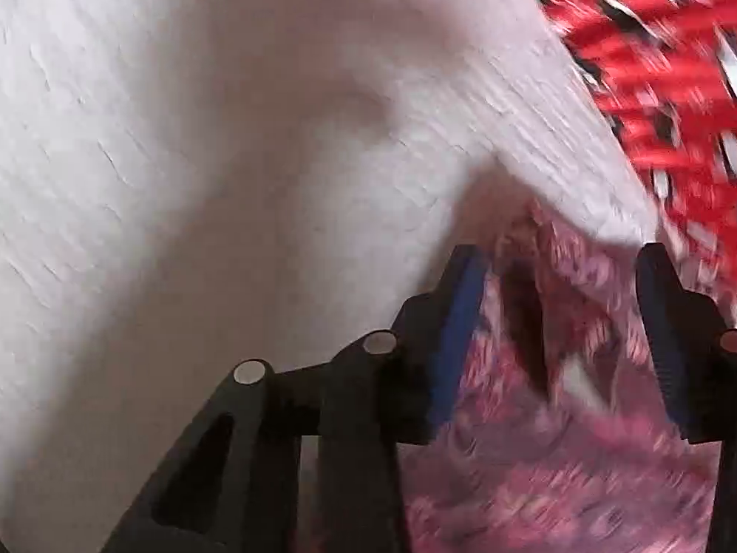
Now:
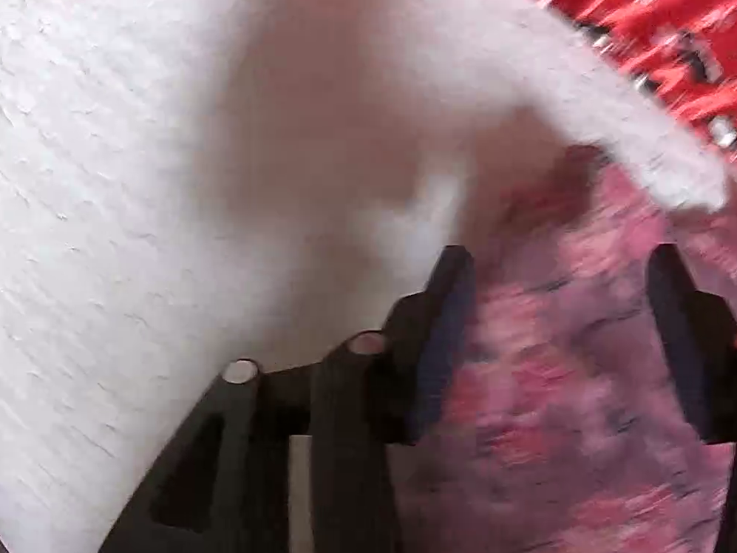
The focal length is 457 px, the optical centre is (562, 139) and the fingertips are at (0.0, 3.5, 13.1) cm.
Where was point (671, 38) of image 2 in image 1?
[655, 102]
